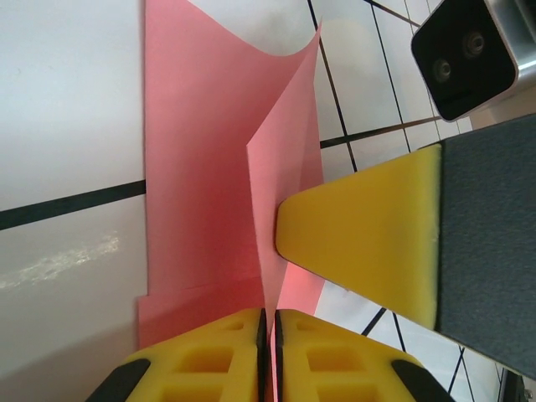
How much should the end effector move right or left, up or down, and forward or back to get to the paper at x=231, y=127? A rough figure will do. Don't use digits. left: two centimetres, then up: four centimetres, then forward: six centimetres
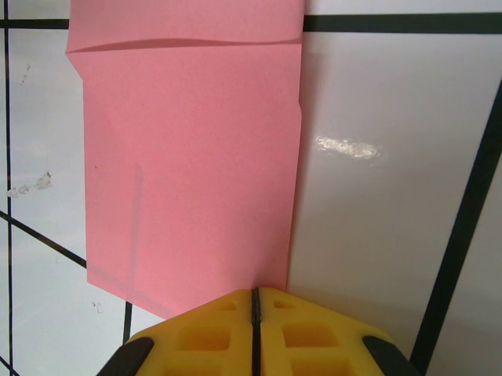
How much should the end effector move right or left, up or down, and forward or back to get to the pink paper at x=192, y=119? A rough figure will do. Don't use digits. left: two centimetres, then up: five centimetres, then forward: three centimetres
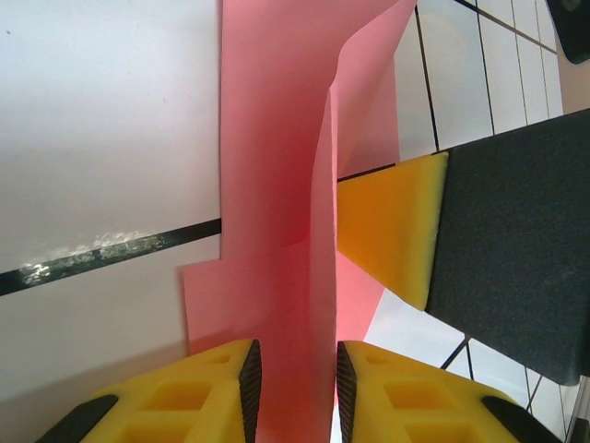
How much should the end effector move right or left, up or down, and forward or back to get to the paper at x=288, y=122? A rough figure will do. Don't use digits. left: zero centimetres, then up: five centimetres, then forward: five centimetres
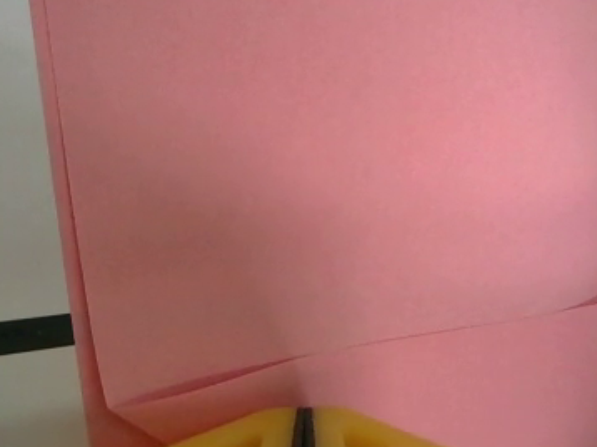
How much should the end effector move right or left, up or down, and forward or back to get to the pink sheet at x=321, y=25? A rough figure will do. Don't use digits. right: zero centimetres, then up: five centimetres, then forward: three centimetres
